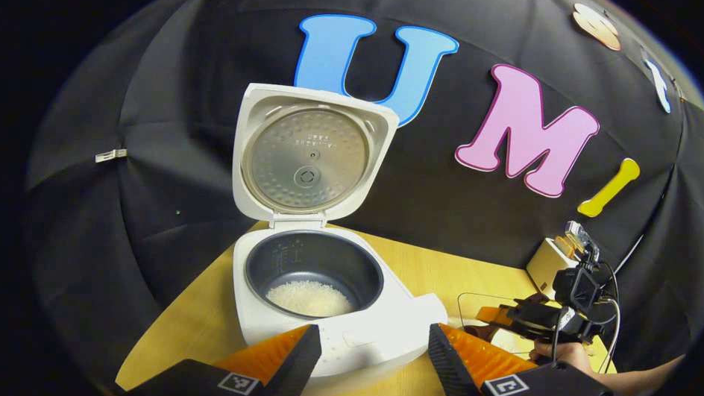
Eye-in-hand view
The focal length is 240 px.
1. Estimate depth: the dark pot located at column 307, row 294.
Roughly 15.5 inches from the viewpoint.
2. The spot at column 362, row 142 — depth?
It's 15.0 inches away.
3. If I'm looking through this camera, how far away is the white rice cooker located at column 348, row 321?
Approximately 7.9 inches.
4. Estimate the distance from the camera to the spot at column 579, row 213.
19.5 inches or so.
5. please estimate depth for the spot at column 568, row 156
The depth is 16.6 inches.
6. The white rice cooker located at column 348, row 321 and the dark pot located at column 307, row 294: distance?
Roughly 8.5 inches in a straight line.
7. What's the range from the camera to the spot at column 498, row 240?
The camera is 24.7 inches from the spot at column 498, row 240.
